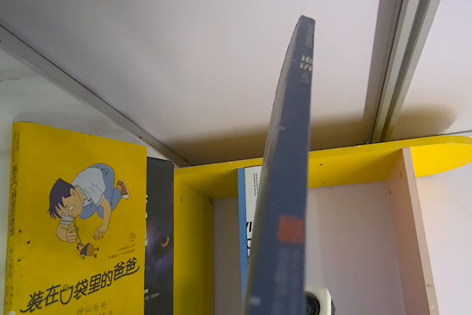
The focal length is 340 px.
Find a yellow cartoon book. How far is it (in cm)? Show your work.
Location: (78, 178)
Opposite edges: (7, 252), (144, 259)
Apparent size = sqrt((144 - 7)^2 + (259 - 252)^2) = 137 px
Physical size: about 14.4 cm
Depth = focal length * physical size / apparent size = 340 * 14.4 / 137 = 35.7 cm
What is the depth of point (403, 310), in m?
0.66
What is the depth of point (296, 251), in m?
0.07
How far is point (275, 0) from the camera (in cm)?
33.4
